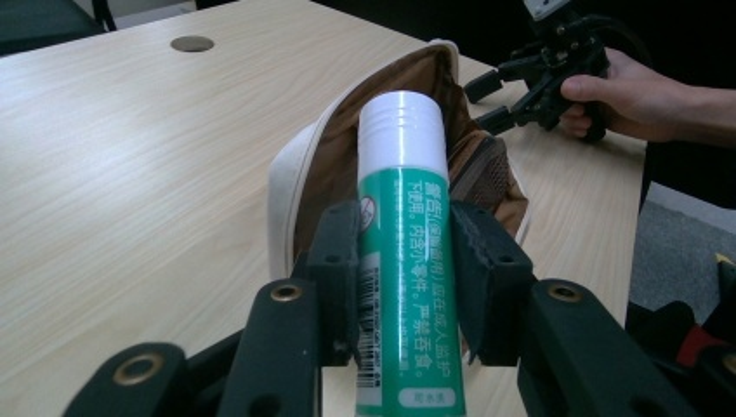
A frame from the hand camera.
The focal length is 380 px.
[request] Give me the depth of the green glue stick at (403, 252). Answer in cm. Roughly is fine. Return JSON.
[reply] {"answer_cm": 9}
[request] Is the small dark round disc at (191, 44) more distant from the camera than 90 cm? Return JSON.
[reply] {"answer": false}
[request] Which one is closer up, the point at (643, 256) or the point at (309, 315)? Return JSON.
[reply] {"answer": "point at (309, 315)"}
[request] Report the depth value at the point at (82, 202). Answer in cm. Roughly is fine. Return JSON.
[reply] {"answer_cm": 26}
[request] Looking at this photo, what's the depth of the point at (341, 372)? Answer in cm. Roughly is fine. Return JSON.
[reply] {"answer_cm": 21}
